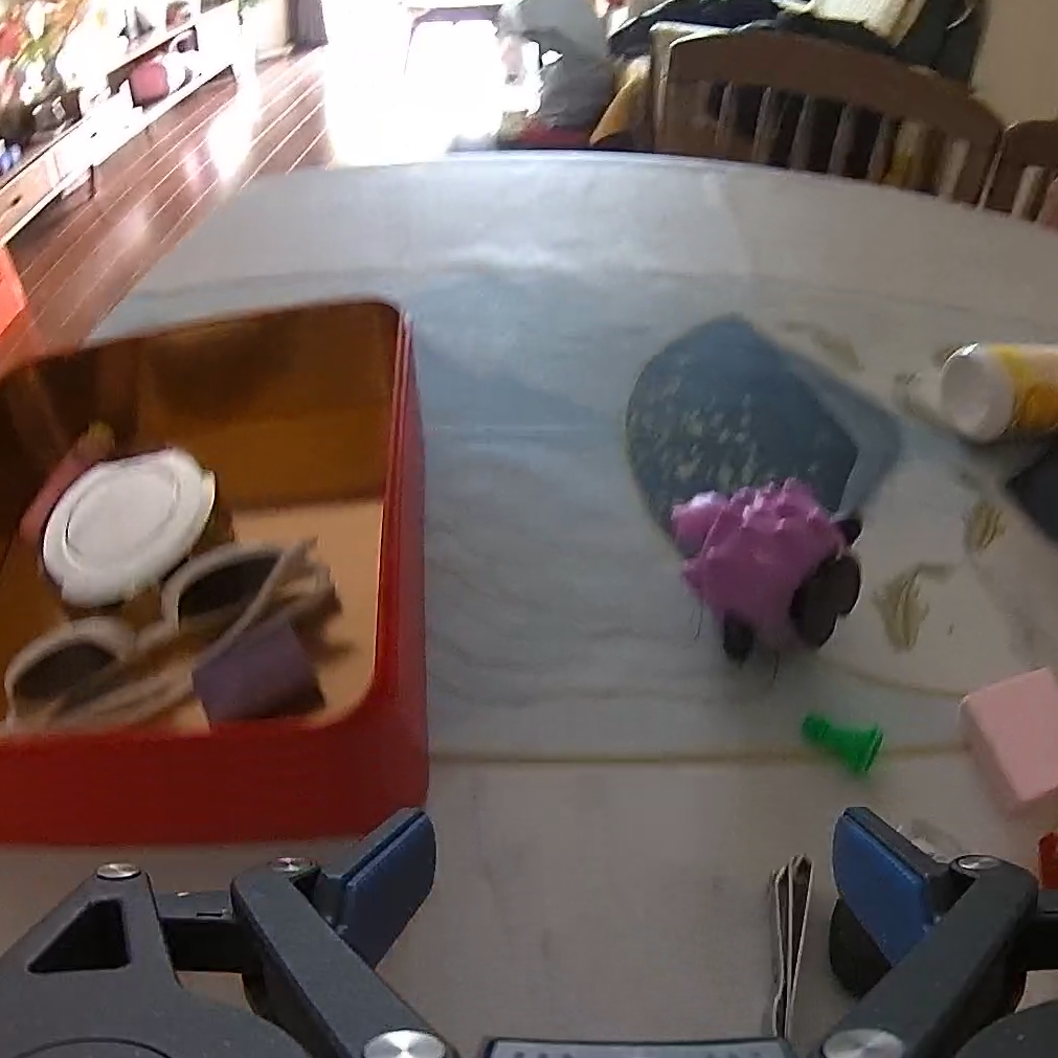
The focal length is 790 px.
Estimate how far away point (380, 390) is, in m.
0.293
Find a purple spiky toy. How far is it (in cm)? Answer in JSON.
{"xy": [760, 565], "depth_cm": 22.9}
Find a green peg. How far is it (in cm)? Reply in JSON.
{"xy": [843, 738], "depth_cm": 23.3}
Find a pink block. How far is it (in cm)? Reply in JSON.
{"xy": [1027, 738], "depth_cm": 23.5}
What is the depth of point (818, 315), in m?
0.387
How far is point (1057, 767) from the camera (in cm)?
23.0
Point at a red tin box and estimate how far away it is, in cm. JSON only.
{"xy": [153, 774], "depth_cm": 16.6}
